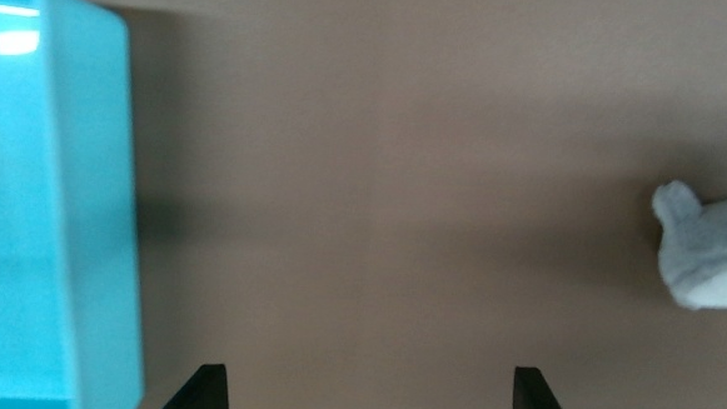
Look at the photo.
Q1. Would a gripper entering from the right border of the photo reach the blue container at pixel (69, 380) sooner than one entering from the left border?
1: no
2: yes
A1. 1: no

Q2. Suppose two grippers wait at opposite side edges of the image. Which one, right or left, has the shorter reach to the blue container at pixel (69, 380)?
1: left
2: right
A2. 1: left

